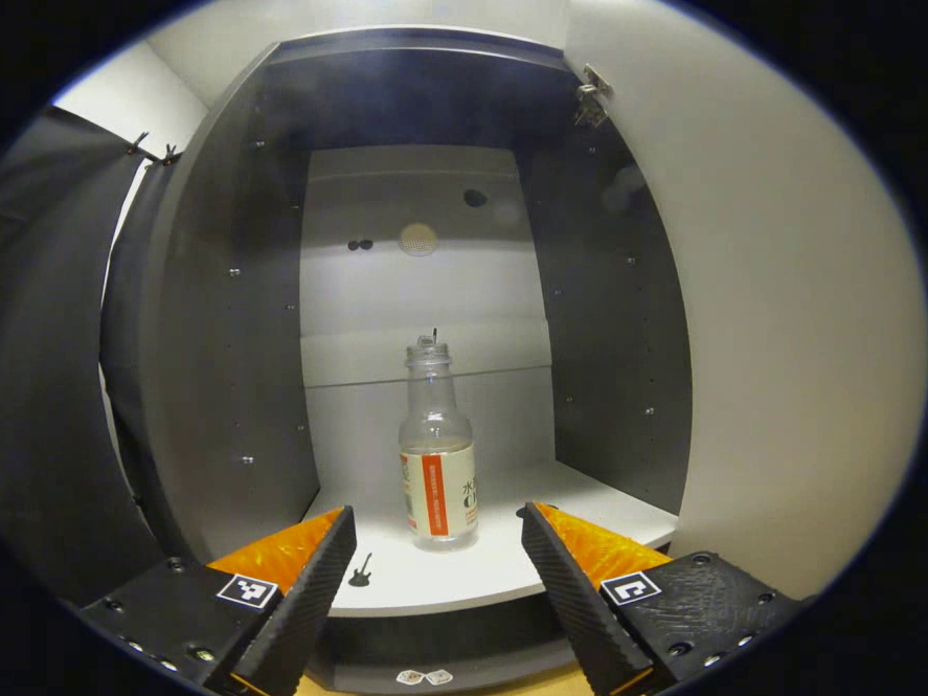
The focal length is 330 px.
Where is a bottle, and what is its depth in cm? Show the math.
Pixel: (436, 452)
Edges: (399, 443), (472, 436)
Apparent size = √((472 − 399)² + (443 − 436)²) = 73 px
Real size ≈ 5.9 cm
Distance from the camera = focal length × real size ÷ apparent size = 330 × 5.9 ÷ 73 = 26.7 cm
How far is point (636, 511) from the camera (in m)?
0.251
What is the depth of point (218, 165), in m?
0.163
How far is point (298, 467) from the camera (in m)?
0.348
